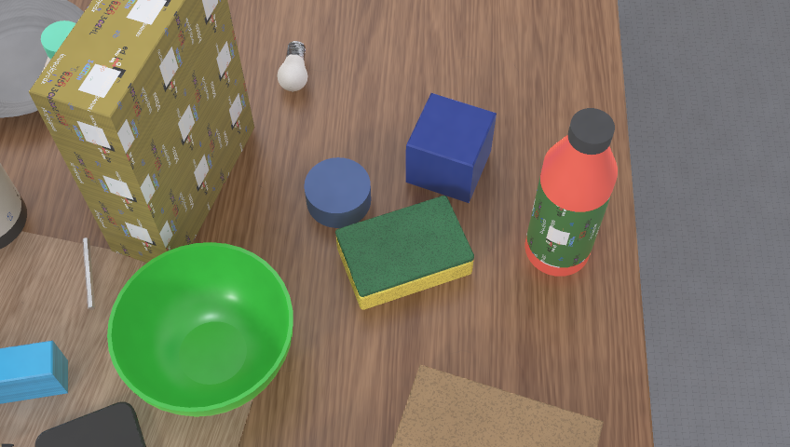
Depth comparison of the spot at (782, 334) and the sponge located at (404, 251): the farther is the spot at (782, 334).
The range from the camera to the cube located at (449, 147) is 797 millimeters.
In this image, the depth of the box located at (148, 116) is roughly 670 millimeters.
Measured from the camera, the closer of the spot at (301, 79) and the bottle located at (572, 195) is the bottle located at (572, 195).
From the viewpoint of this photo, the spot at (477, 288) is 798 millimeters away.
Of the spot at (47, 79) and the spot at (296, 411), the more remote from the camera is the spot at (296, 411).
